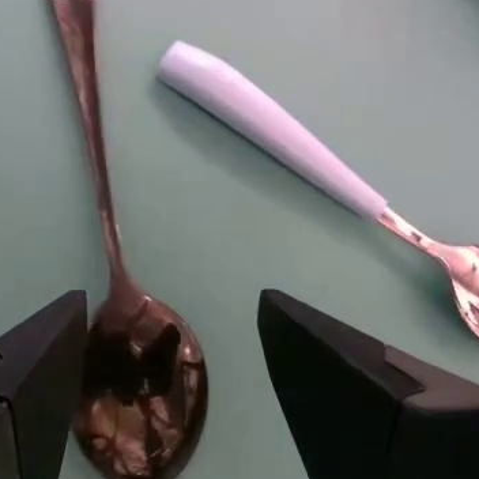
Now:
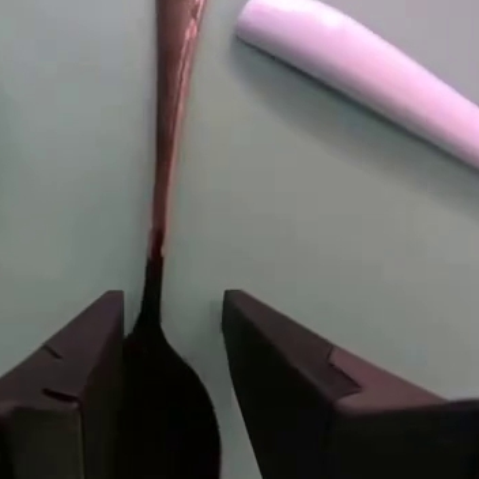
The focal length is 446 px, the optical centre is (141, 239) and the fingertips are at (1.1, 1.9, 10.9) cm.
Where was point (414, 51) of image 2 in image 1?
[286, 104]
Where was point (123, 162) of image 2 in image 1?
[63, 164]
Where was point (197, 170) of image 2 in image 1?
[123, 179]
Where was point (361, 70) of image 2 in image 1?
[248, 113]
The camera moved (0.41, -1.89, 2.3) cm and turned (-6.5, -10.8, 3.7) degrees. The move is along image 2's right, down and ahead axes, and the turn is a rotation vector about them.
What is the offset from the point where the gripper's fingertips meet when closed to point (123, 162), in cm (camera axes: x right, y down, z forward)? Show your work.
Match in image 1: (63, 164)
Lens distortion: small
Corrected for the turn = (63, 164) rotated by (6.5, 10.8, -3.7) degrees = (141, 115)
Shift in y = 115 − 162 = -47 px
Pixels from centre = 115 − 239 = -124 px
Depth = (focal length × move down − pixels from centre × move ahead) ÷ shift = (446 × (-1.89) − (-124) × 2.3) ÷ (-47) = (-842.94 − (-285.2)) ÷ (-47) = -557.74 ÷ (-47) = 11.9 cm
Right of the camera = (x − centre x) × depth ÷ focal length = (123 − 141) × 11.9 ÷ 446 = -0.5 cm
Down from the camera = (y − centre y) × depth ÷ focal length = (162 − 239) × 11.9 ÷ 446 = -2.1 cm
Offset = (right, down, depth) − fingertips = (-0.5, -2.1, 11.9) − (1.1, 1.9, 10.9) = (-1.6, -4.0, 1.0) cm
Is that point where the fingertips would close? no
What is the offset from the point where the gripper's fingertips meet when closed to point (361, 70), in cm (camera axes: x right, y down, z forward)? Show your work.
Match in image 1: (248, 113)
Lens distortion: small
Corrected for the turn = (248, 113) rotated by (6.5, 10.8, -3.7) degrees = (338, 35)
Shift in y = 35 − 70 = -35 px
Pixels from centre = 35 − 239 = -204 px
Depth = (focal length × move down − pixels from centre × move ahead) ÷ shift = (446 × (-1.89) − (-204) × 2.3) ÷ (-35) = (-842.94 − (-469.2)) ÷ (-35) = -373.74 ÷ (-35) = 10.7 cm
Right of the camera = (x − centre x) × depth ÷ focal length = (361 − 141) × 10.7 ÷ 446 = 5.3 cm
Down from the camera = (y − centre y) × depth ÷ focal length = (70 − 239) × 10.7 ÷ 446 = -4.1 cm
Offset = (right, down, depth) − fingertips = (5.3, -4.1, 10.7) − (1.1, 1.9, 10.9) = (4.2, -6.0, -0.2) cm
Is that point where the fingertips would close? no
